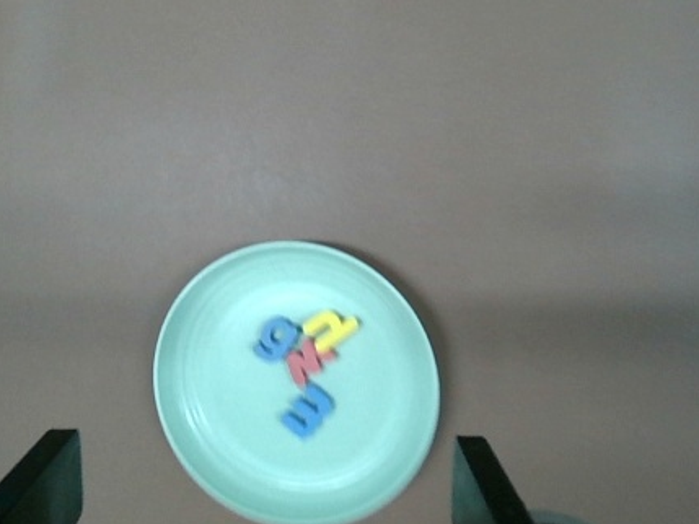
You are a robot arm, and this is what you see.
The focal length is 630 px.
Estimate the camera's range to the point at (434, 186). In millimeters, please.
436mm
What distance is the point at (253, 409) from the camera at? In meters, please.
0.465m
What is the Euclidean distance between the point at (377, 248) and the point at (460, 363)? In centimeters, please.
9.8cm
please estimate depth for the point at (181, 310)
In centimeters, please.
44.4cm
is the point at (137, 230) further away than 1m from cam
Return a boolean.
false
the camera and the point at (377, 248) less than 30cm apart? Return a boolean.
false
